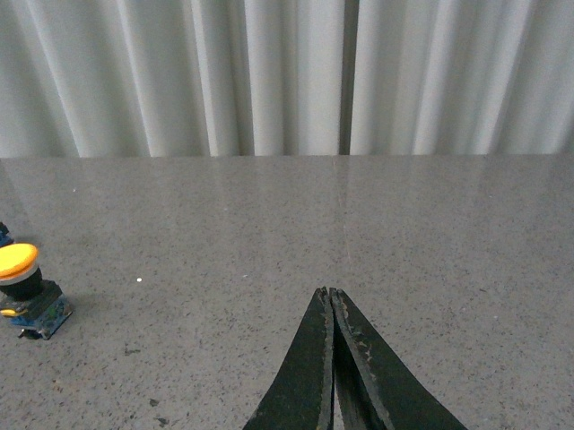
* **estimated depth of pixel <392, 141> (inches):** 26.9
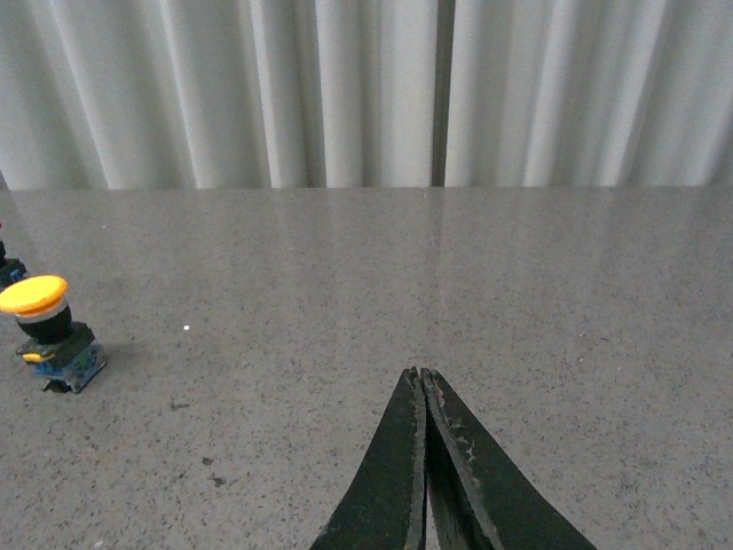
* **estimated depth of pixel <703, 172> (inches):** 26.2
